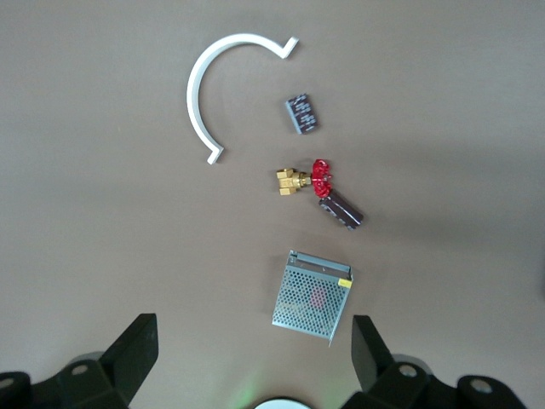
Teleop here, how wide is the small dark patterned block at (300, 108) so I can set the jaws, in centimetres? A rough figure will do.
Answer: 3 cm
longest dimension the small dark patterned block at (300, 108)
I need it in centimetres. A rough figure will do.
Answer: 5 cm
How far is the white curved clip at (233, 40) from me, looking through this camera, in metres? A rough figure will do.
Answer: 0.42 m
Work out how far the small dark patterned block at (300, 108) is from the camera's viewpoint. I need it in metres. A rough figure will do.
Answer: 0.43 m
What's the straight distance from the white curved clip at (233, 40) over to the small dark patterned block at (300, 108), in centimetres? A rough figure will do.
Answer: 12 cm
